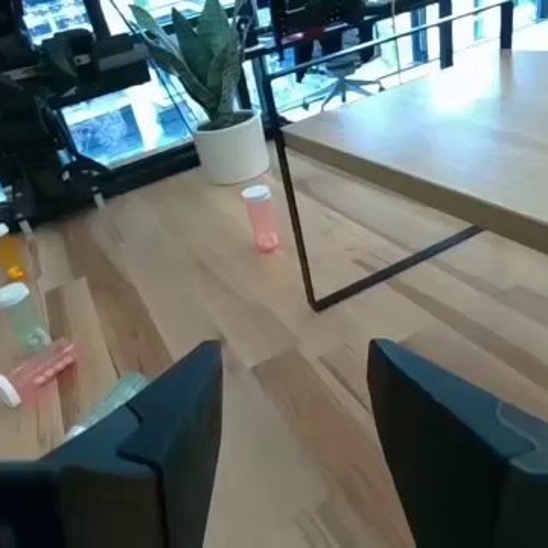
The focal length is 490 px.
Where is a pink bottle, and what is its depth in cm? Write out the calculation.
Location: (254, 192)
Opposite edges: (254, 185), (271, 250)
Size in the image = sqrt((271 - 254)**2 + (250 - 185)**2) = 67 px
Real size ~ 6.6 cm
Distance = focal length * real size / size in the image = 490 * 6.6 / 67 = 48.3 cm
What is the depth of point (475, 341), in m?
0.326
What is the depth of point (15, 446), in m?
0.334
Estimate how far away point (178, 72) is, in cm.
61.3
